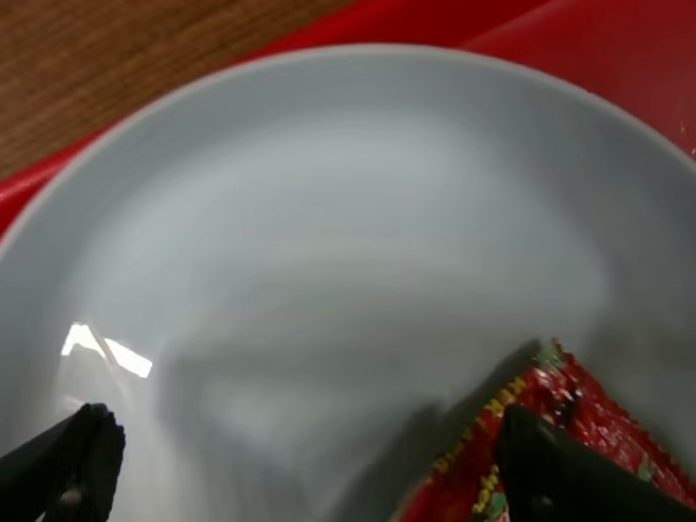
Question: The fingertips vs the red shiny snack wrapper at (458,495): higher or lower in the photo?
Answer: higher

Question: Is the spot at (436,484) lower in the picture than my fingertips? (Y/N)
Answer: Y

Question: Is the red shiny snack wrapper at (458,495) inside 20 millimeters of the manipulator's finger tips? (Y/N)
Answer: N

